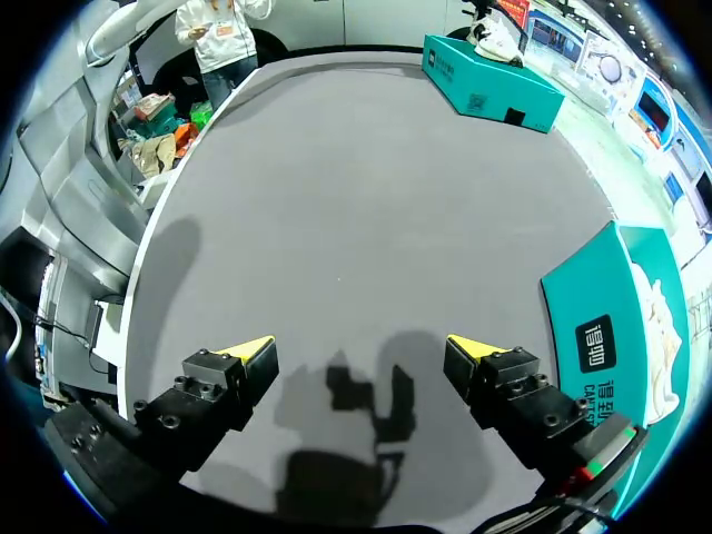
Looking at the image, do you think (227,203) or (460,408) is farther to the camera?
(227,203)

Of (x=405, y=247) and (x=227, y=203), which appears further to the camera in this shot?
(x=227, y=203)

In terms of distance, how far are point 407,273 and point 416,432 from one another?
173 millimetres

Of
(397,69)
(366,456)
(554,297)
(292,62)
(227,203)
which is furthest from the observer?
(292,62)

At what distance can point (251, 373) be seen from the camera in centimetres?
8.3

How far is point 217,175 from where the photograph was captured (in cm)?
35.6

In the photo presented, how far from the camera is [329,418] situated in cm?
18.9

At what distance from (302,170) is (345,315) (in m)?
0.233

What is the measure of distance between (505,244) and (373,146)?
0.850 feet

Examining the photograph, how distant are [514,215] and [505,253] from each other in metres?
0.076

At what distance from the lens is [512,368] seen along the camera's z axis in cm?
6.2

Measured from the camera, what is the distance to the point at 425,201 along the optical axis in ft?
1.010

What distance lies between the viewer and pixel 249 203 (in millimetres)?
318

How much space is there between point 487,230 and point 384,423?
0.264 m

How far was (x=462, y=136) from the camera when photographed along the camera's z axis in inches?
15.34

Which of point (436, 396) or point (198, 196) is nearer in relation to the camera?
point (436, 396)

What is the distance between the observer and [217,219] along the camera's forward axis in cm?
30.6

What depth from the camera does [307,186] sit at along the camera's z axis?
32.6cm

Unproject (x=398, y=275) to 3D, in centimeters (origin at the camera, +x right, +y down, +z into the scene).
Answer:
(4.2, 2.2, 25.9)

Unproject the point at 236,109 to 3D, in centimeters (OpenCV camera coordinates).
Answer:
(-34.3, -40.3, 49.3)

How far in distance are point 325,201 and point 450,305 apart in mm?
205

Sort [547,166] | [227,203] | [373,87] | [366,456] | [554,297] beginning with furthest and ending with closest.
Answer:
[373,87] > [547,166] > [227,203] > [554,297] > [366,456]

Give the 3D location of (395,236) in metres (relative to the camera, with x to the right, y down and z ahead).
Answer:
(0.041, -0.024, 0.283)
